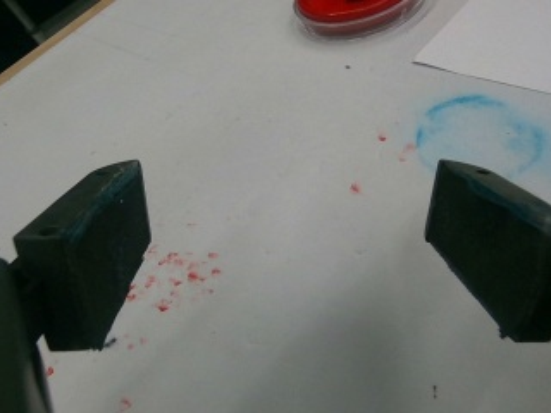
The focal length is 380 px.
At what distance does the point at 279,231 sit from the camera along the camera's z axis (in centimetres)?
15.5

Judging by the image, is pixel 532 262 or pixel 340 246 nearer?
pixel 532 262

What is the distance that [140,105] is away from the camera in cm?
24.7

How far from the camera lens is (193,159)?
0.199 meters

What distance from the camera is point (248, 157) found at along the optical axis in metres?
0.186

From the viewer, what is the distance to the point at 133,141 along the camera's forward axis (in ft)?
0.737

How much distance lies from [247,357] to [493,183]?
0.093m

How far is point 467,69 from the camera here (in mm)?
176

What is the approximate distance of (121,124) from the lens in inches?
9.45

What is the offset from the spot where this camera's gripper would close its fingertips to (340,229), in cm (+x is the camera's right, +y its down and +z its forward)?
(2.2, 1.4, 3.9)

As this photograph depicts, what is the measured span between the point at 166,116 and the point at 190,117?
19 mm

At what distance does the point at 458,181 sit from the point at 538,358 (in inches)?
2.25

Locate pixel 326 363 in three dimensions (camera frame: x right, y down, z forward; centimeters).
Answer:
(1.6, 5.1, 12.0)

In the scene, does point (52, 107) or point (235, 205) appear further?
point (52, 107)

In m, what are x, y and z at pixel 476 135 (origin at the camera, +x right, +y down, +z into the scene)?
(0.082, -0.029, 0.154)

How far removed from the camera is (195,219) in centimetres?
17.3

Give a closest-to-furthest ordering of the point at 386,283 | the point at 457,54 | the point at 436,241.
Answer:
the point at 436,241, the point at 386,283, the point at 457,54

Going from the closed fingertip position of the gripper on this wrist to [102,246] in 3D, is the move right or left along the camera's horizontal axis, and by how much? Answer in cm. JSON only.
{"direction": "left", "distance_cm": 3.9}

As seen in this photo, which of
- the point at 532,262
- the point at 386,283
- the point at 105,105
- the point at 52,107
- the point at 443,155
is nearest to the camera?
the point at 532,262

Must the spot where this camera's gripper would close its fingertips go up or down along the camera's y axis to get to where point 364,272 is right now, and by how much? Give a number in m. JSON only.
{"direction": "down", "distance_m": 0.028}

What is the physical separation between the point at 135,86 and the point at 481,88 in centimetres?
21.8

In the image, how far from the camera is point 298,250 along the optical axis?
0.484 ft

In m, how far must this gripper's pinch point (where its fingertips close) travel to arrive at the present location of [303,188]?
0.058

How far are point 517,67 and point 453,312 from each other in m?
0.119

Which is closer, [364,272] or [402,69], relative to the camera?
[364,272]

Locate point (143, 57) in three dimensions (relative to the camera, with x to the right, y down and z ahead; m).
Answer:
(-0.102, -0.115, 0.287)

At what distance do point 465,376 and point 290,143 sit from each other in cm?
12.0
